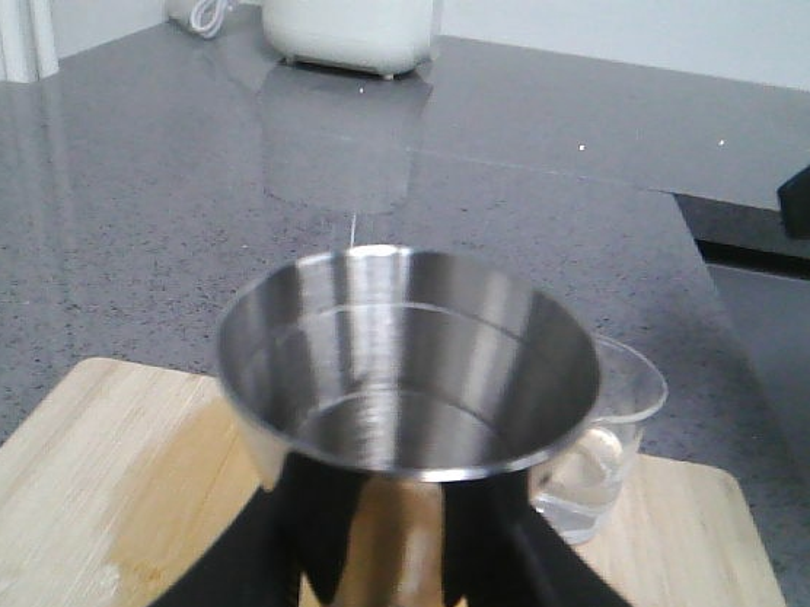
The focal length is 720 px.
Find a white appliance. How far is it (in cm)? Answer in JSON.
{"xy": [350, 29], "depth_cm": 81.9}
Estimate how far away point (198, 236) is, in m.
0.459
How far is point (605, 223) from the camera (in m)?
0.568
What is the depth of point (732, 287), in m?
0.688
